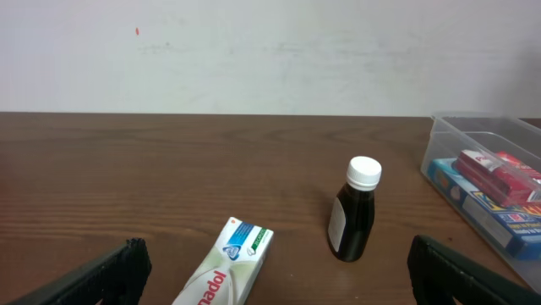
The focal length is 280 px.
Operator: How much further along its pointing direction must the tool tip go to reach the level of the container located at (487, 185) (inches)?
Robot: 8.2 inches
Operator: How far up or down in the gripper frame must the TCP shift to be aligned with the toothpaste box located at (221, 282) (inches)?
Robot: down by 5.1 inches
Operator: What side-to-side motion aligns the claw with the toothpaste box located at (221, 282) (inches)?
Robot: left by 1.7 inches
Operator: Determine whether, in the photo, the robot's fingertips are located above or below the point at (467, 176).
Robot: below
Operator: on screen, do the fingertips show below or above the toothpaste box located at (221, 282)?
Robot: above
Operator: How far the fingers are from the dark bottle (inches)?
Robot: 7.4 inches
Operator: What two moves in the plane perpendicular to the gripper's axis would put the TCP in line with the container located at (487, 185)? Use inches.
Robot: right by 10.3 inches; down by 4.3 inches
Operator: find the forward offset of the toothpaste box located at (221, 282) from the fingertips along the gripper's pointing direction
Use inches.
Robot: 3.6 inches
